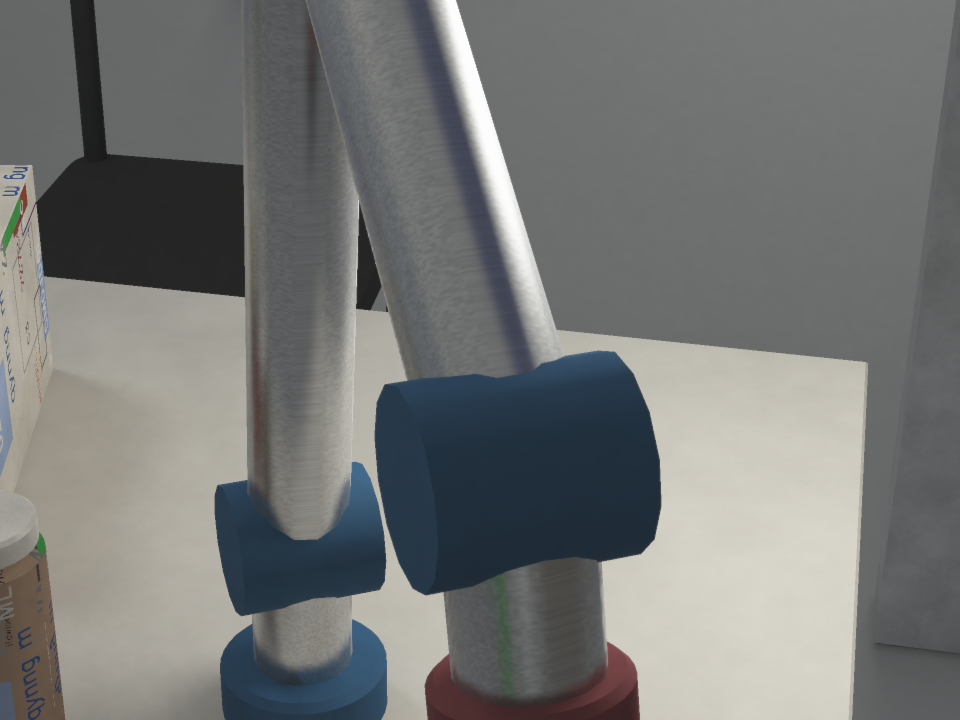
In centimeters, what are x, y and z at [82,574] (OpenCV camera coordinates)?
(-23.4, 12.6, 115.1)

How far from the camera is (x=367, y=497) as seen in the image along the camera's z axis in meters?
0.977

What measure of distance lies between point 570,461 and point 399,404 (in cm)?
5.5

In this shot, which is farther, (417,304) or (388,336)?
(388,336)

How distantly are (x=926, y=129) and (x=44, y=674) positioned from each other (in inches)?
120.06

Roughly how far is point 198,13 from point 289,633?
135.62 inches

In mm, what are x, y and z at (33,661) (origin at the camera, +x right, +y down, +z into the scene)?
(-217, 147, 953)

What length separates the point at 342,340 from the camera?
0.900 m

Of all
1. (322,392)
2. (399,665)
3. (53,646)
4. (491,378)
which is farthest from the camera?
(399,665)

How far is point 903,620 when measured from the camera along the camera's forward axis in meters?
2.315

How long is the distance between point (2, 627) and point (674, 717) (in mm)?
355

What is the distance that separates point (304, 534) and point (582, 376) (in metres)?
0.381

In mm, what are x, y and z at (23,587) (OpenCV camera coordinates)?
(-217, 108, 931)

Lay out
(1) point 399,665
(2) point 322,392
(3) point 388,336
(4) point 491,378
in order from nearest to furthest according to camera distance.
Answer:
(4) point 491,378, (2) point 322,392, (1) point 399,665, (3) point 388,336

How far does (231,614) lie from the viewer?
3.672ft

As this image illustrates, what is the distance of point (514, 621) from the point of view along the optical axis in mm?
608

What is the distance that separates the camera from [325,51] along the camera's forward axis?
0.678m

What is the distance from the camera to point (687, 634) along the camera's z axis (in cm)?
110.9

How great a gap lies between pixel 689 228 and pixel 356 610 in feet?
7.542

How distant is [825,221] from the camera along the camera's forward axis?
3.385 meters

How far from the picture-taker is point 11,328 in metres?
1.220

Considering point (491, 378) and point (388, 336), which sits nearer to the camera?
point (491, 378)
